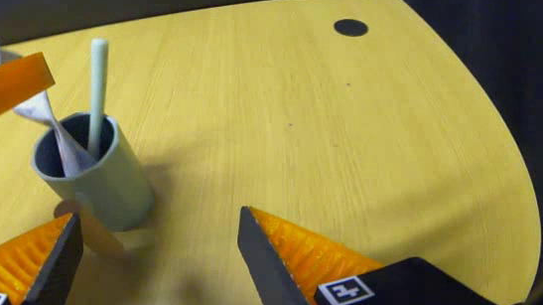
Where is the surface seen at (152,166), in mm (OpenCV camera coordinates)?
(-126, 19, 326)

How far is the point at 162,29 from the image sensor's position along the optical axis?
52.6 cm

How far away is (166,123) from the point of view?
0.369m

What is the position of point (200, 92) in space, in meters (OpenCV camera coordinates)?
(-0.094, -0.089, 0.404)

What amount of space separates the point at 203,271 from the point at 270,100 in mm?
234

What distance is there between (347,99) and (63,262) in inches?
13.68

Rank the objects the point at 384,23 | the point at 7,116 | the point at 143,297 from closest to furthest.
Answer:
the point at 143,297 → the point at 7,116 → the point at 384,23

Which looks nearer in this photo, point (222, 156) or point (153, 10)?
point (222, 156)

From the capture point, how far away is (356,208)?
0.947ft

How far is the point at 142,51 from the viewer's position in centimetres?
48.2

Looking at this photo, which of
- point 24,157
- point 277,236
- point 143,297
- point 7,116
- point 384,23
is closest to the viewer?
point 277,236

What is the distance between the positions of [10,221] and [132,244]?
0.521 ft

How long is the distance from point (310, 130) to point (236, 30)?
10.79 inches

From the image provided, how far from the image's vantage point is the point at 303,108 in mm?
374

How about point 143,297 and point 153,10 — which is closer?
point 143,297

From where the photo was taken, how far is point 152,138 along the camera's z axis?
0.353 metres

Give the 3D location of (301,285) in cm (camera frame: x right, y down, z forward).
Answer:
(1.5, 5.3, 10.4)

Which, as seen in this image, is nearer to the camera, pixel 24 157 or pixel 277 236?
pixel 277 236

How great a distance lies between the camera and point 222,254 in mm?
264

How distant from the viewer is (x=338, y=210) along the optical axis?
28.9 cm

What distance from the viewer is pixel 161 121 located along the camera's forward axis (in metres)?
0.370

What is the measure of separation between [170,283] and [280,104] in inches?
9.92

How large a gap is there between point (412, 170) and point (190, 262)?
232mm
